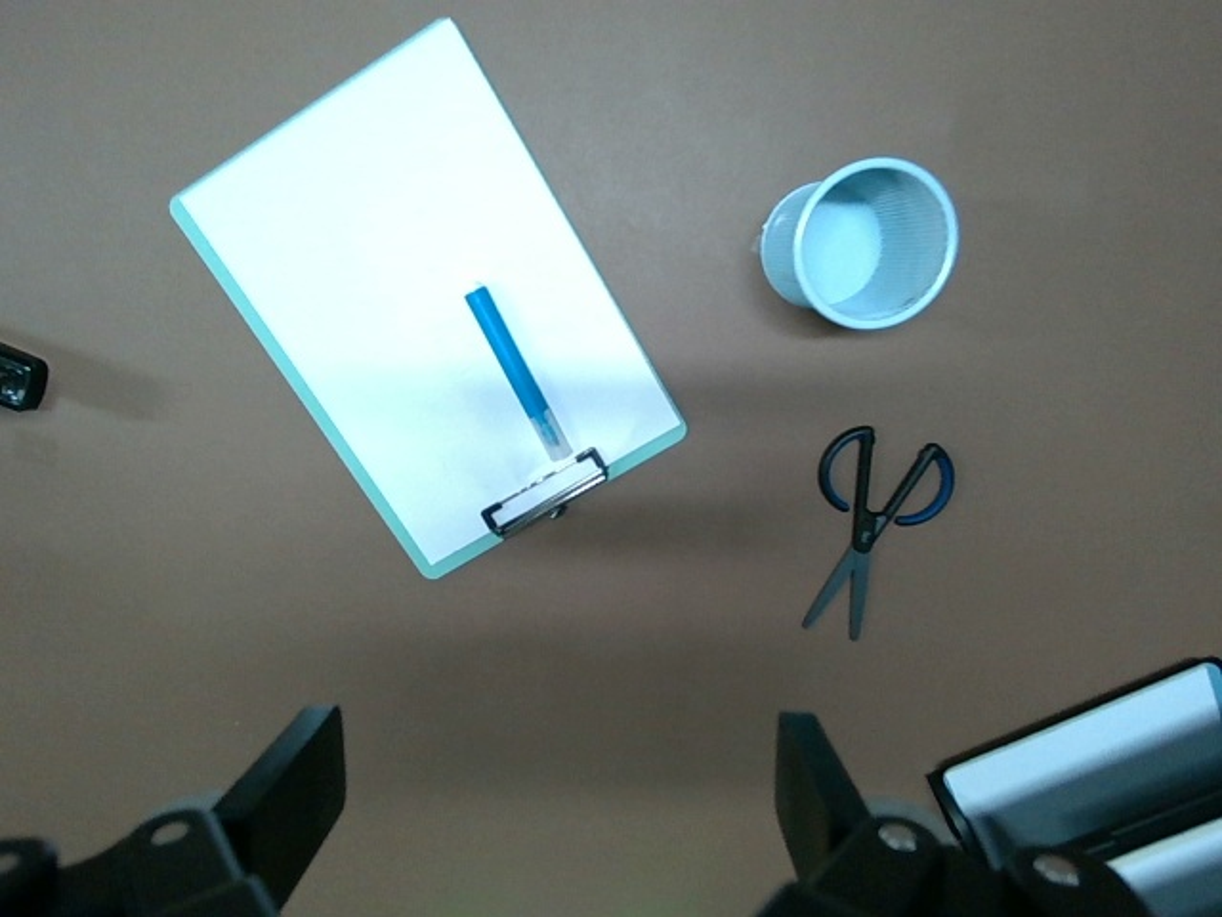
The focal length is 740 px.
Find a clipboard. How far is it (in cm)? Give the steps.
Position in the image: (396, 199)
Edges: (307, 108), (550, 514)
Size in the image = √((550 - 307)² + (514 - 108)²) = 473 px
Actual size ≈ 31.0 cm
Depth = focal length · actual size / size in the image = 740 · 31.0 / 473 = 48.5 cm
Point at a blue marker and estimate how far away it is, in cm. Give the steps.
Position in the image: (482, 304)
Edges: (474, 290), (562, 457)
Size in the image = √((562 - 474)² + (457 - 290)²) = 189 px
Actual size ≈ 12.8 cm
Depth = focal length · actual size / size in the image = 740 · 12.8 / 189 = 50.1 cm
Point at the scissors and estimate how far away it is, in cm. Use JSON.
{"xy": [867, 524], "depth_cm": 53.9}
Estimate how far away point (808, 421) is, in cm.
52.3
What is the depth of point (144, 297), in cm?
49.6
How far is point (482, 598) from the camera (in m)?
0.552
